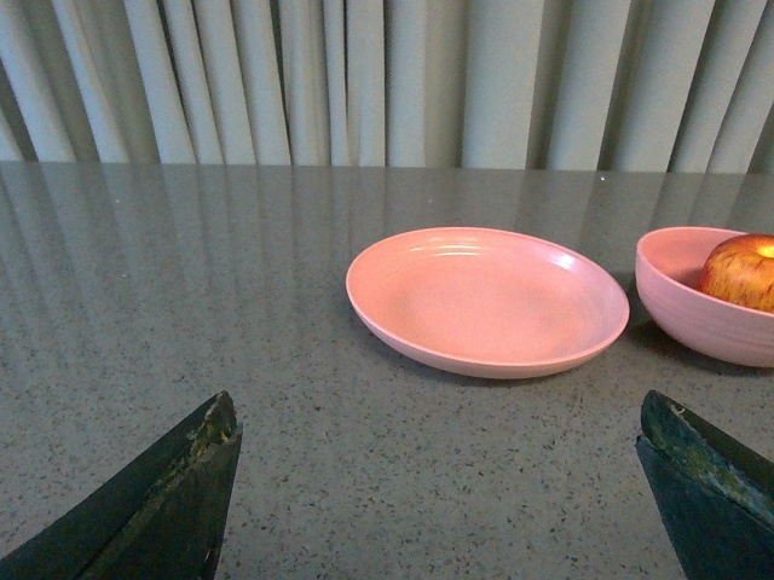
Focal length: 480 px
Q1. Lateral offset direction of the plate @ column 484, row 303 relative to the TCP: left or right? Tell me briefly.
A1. Pretty sure it's right.

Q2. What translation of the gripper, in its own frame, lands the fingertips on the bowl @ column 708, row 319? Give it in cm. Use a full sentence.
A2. Go 16.9 centimeters to the right, 7.4 centimeters down and 14.5 centimeters forward.

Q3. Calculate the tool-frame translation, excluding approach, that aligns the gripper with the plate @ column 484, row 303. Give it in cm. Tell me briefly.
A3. Move 6.3 centimeters to the right and 11.1 centimeters down.

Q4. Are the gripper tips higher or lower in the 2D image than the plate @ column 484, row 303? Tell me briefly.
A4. The gripper tips are lower in the 2D image.

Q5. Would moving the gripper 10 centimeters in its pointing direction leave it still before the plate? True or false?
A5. True.

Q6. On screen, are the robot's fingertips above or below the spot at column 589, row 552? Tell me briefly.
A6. In the picture, the robot's fingertips are above the spot at column 589, row 552.

